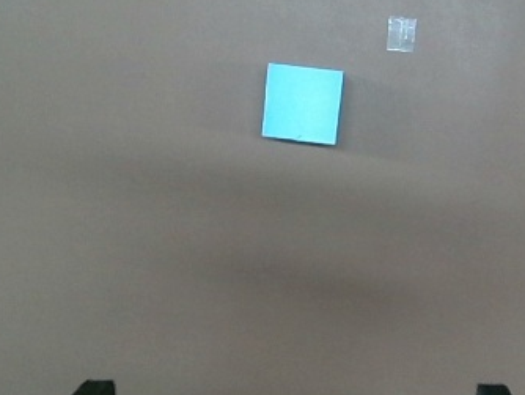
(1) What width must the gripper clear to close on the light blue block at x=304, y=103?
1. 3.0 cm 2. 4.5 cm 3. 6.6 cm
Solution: 3. 6.6 cm
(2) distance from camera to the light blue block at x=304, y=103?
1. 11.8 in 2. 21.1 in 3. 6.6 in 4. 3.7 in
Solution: 2. 21.1 in
